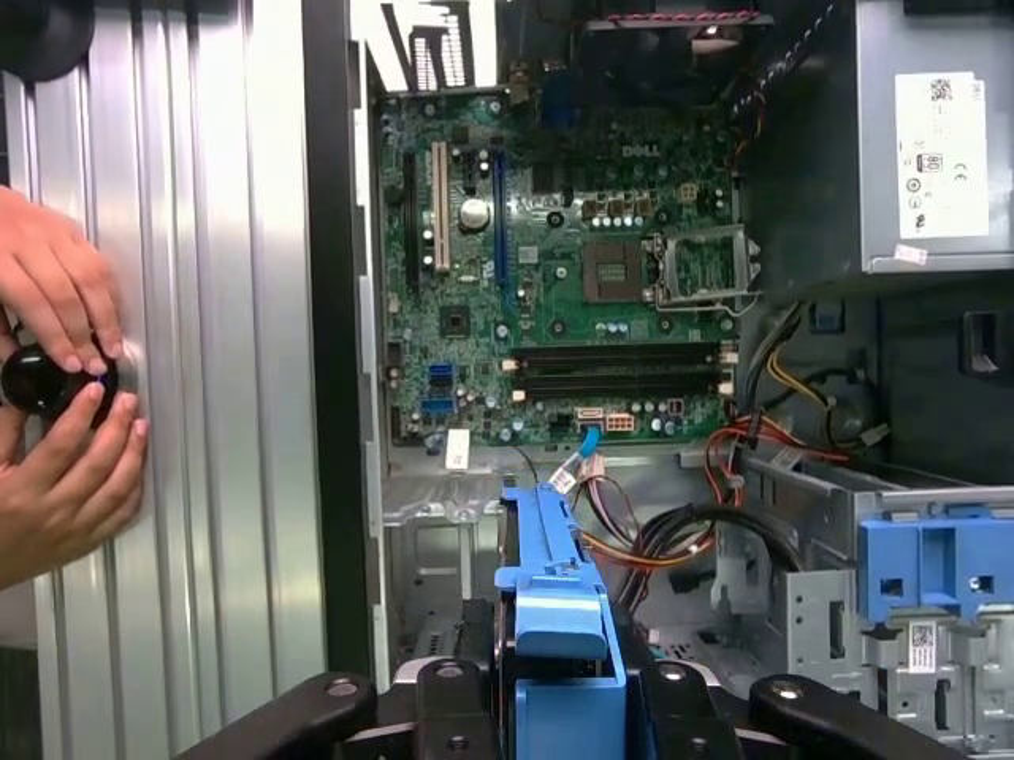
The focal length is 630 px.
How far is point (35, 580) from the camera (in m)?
0.452
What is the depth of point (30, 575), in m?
0.437
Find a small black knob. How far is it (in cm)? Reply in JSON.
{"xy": [45, 383], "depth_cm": 40.2}
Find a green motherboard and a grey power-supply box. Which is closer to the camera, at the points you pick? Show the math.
Green motherboard: at (569, 285), depth: about 43.5 cm
Grey power-supply box: at (933, 143), depth: about 29.5 cm
Depths: 29.5 < 43.5
Closer to the camera: grey power-supply box
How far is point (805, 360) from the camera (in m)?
0.448
